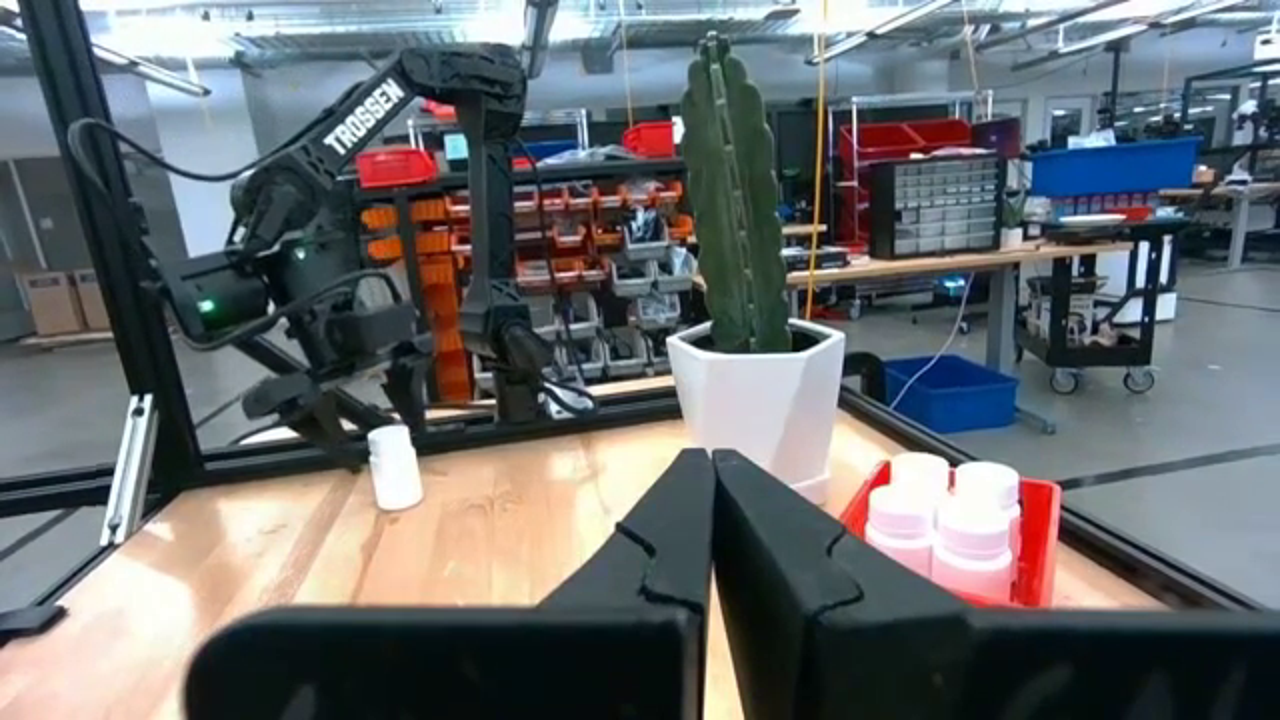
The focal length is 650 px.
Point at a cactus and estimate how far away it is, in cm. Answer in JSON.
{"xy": [723, 107], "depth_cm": 46.4}
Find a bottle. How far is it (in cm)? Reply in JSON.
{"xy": [901, 517], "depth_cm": 35.9}
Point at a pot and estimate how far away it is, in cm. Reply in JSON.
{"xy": [757, 399], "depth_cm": 48.5}
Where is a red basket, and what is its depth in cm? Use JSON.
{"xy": [1043, 493], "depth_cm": 41.5}
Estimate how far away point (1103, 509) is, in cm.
201.3
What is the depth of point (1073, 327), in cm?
307.1
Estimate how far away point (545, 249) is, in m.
2.311
